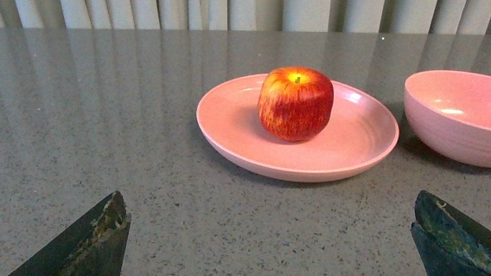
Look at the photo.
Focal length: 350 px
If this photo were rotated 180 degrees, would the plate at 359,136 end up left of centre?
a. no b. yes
b.
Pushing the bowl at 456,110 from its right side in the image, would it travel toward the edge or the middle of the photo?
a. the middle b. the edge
a.
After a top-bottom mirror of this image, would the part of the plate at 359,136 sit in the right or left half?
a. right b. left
a.
